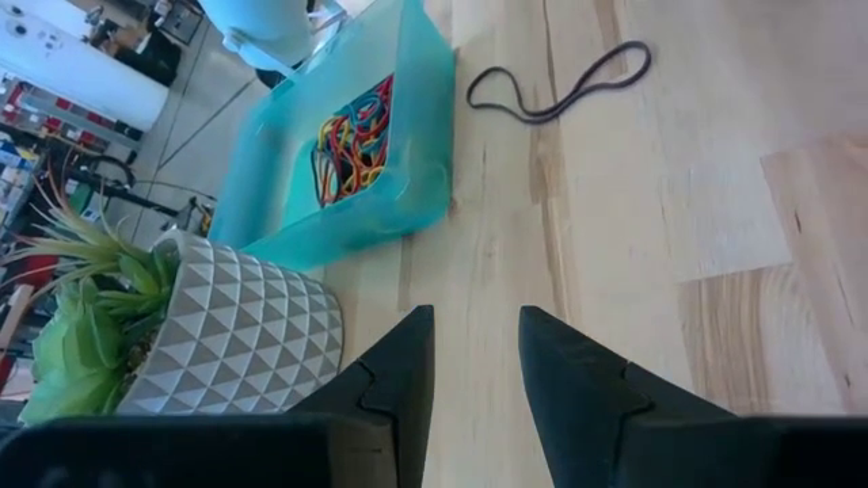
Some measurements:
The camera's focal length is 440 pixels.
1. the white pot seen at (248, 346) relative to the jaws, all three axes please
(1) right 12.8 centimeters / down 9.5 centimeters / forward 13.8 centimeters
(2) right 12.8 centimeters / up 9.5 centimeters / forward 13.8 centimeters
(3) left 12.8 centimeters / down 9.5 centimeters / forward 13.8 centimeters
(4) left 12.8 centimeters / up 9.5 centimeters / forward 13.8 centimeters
(3)
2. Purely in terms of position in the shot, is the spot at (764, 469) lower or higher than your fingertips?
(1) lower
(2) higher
(1)
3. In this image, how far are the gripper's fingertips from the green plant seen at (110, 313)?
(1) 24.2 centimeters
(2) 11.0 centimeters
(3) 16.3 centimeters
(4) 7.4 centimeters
(1)
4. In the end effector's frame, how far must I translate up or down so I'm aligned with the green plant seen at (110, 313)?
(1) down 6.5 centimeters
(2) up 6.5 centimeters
(1)
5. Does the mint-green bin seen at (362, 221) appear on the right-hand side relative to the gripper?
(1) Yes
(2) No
(2)
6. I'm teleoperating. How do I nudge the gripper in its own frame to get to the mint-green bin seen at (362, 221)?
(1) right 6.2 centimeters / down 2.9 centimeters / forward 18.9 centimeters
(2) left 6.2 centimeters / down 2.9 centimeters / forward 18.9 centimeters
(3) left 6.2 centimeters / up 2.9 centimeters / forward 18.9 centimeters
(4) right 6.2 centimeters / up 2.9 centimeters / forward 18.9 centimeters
(2)
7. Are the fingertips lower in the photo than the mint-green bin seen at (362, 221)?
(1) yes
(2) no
(1)
